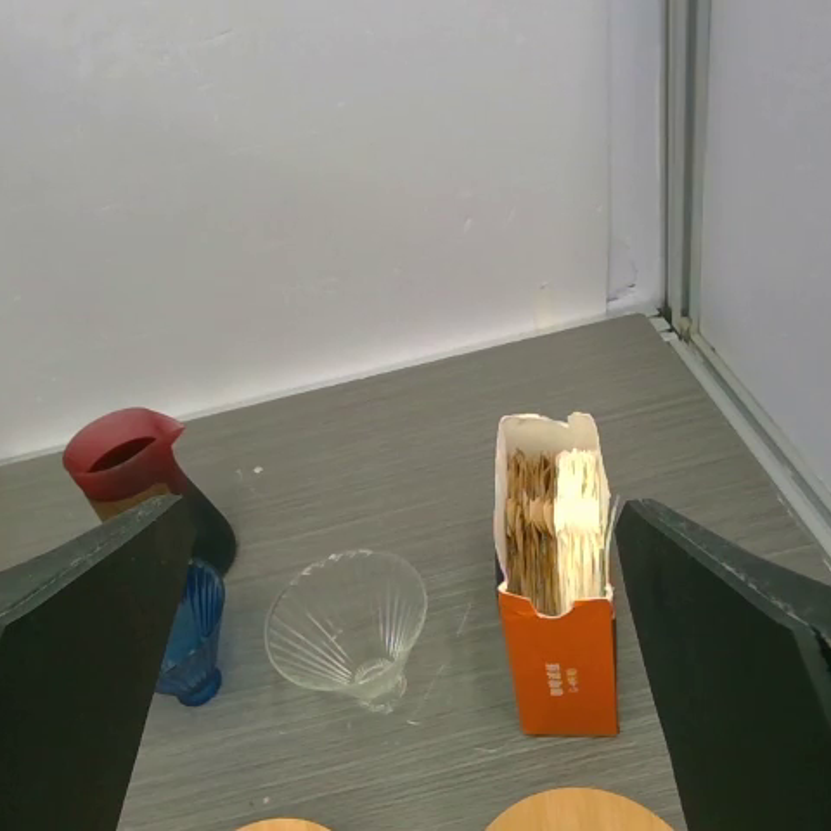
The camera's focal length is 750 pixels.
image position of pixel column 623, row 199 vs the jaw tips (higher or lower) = higher
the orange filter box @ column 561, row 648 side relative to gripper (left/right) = right
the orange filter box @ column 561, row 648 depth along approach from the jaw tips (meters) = 0.068
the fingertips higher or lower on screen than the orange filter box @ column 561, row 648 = higher
